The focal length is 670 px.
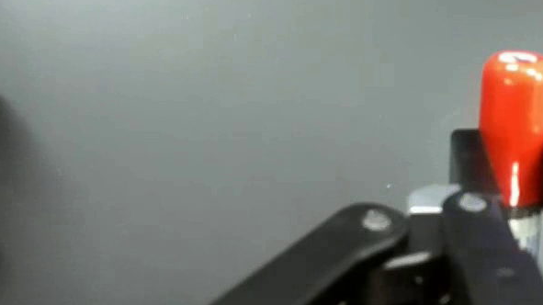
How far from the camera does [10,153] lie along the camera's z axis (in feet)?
1.20

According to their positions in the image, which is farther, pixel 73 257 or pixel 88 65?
pixel 88 65

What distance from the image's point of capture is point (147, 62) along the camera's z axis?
0.38m

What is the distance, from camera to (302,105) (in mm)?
369

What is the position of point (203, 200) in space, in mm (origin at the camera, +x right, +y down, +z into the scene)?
(-33, 24, 354)

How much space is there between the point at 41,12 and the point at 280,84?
134mm

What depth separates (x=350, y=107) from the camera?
0.37 metres

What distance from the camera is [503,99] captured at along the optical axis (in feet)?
0.51

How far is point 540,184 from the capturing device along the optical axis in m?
0.16

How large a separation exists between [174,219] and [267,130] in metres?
0.06

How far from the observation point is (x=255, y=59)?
14.89 inches

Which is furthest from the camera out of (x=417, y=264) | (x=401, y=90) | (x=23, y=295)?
(x=401, y=90)

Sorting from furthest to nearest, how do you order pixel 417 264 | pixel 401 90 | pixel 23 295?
pixel 401 90 → pixel 23 295 → pixel 417 264

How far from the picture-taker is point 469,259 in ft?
0.33

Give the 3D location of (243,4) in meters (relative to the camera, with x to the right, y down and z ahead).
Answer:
(-0.015, -0.085, 0.389)

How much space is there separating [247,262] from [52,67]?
147 mm

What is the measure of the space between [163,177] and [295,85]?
84mm

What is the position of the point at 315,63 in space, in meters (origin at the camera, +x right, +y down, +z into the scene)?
(0.025, -0.050, 0.376)

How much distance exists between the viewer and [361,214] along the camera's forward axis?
0.12 meters

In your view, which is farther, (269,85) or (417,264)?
(269,85)

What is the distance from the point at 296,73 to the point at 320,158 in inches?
2.01

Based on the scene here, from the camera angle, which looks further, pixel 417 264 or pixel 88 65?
pixel 88 65

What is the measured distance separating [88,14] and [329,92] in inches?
5.43
